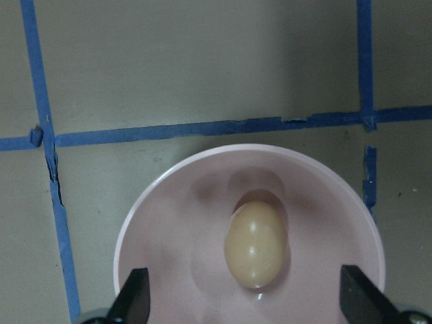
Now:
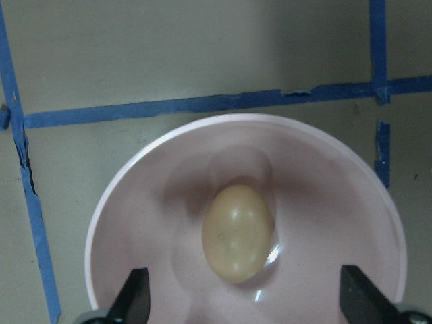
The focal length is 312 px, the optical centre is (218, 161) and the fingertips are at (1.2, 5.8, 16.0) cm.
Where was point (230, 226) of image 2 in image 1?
[249, 238]
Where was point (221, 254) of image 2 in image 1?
[241, 262]
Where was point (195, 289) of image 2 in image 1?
[213, 294]
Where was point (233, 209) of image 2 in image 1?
[251, 223]
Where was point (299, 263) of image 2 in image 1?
[306, 270]
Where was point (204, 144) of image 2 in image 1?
[217, 166]
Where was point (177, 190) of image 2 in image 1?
[197, 205]
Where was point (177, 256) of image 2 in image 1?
[199, 263]
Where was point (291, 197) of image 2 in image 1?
[299, 212]
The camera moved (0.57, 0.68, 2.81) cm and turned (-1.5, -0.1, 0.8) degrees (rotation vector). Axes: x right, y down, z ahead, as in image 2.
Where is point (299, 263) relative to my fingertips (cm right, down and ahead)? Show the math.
Same point in image 1: (306, 270)
Lens distortion: small
With the camera's turn undone = (306, 270) rotated by (1.5, 0.1, -0.8) degrees = (307, 260)
Disparity in x = 307 - 299 = 8 px, too small to triangulate
Depth by eye ≈ 20.4 cm
Right of the camera = (x - centre x) × depth / focal length = (299 - 218) × 20.4 / 312 = 5.3 cm
Down from the camera = (y - centre y) × depth / focal length = (263 - 161) × 20.4 / 312 = 6.7 cm
Offset = (right, down, depth) - fingertips = (5.3, 6.7, 20.4) - (1.2, 5.8, 16.0) = (4.1, 0.9, 4.4) cm
Would closing now pinch that exact spot? no
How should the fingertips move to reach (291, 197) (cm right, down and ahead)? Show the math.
Same point in image 1: (299, 212)
Lens distortion: small
With the camera's turn undone = (299, 212) rotated by (1.5, 0.1, -0.8) degrees = (300, 203)
Disparity in x = 300 - 291 = 9 px, too small to triangulate
Depth by eye ≈ 20.0 cm
Right of the camera = (x - centre x) × depth / focal length = (291 - 218) × 20.0 / 312 = 4.7 cm
Down from the camera = (y - centre y) × depth / focal length = (197 - 161) × 20.0 / 312 = 2.3 cm
Offset = (right, down, depth) - fingertips = (4.7, 2.3, 20.0) - (1.2, 5.8, 16.0) = (3.5, -3.5, 4.0) cm
Would closing now pinch that exact spot? no
